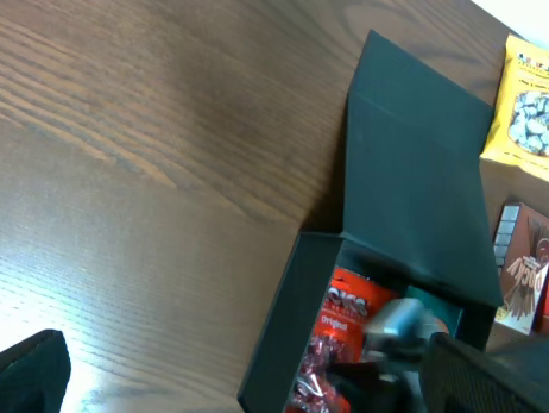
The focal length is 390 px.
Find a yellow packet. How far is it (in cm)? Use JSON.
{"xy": [541, 82], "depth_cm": 48.6}
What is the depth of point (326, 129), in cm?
41.3
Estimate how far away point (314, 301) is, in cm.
32.9
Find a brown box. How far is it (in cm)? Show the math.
Pixel: (522, 248)
Edges: (507, 326), (530, 208)
Apparent size = √((530 − 507)² + (326 − 208)²) = 120 px
Physical size ≈ 14.9 cm
Distance = focal length × physical size / apparent size = 390 × 14.9 / 120 = 48.4 cm
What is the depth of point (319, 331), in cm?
38.8
